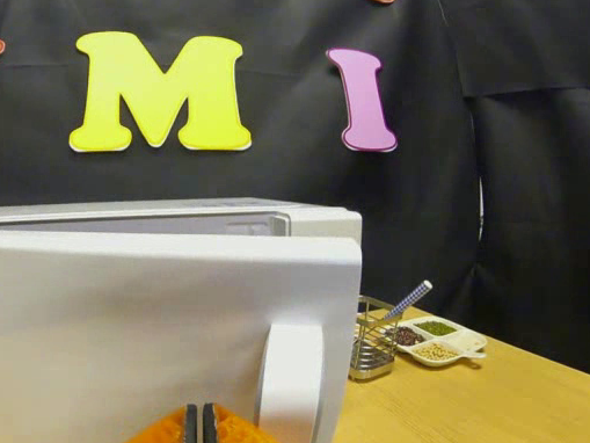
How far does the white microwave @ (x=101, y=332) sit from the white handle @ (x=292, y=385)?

approximately 86 millimetres

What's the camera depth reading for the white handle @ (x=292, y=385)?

approximately 120 millimetres

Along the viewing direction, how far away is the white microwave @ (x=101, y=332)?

approximately 137 millimetres

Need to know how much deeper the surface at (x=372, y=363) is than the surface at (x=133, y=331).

approximately 295 millimetres

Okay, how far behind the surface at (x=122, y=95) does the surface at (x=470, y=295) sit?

approximately 450 millimetres

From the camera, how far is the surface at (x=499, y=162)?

approximately 984 millimetres

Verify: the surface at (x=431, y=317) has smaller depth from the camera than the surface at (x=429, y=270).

yes

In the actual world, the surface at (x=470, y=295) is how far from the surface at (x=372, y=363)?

approximately 737 millimetres

